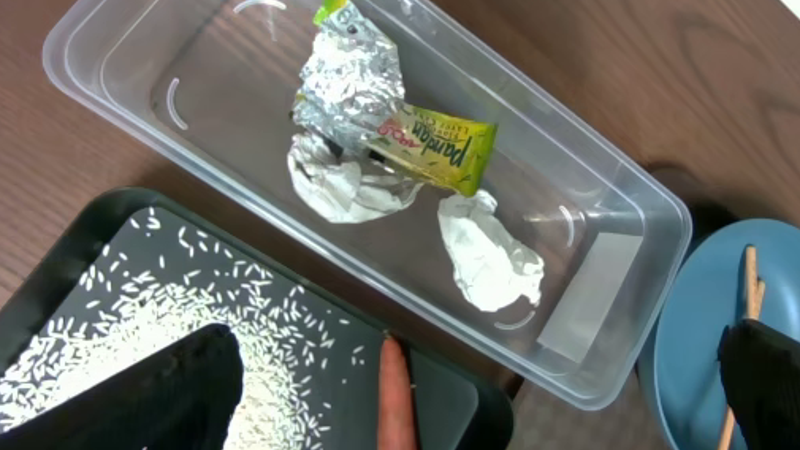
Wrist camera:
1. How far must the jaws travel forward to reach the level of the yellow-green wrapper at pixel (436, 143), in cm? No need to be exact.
Roughly 23 centimetres ahead of the tips.
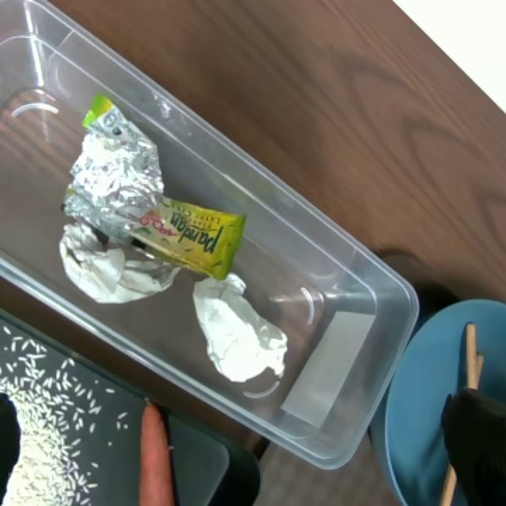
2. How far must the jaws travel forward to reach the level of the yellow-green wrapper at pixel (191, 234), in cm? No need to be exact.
Roughly 22 centimetres ahead of the tips.
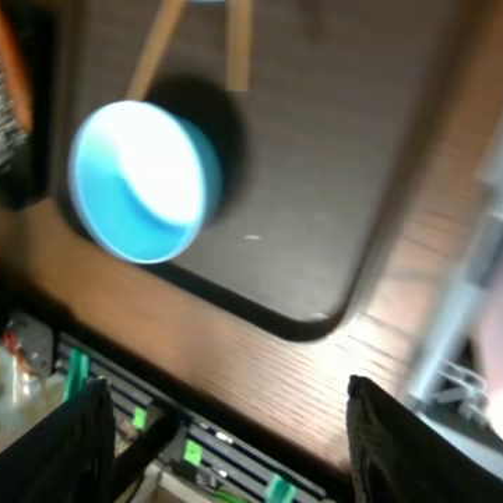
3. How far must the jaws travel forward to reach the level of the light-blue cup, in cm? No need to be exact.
Roughly 30 centimetres ahead of the tips.
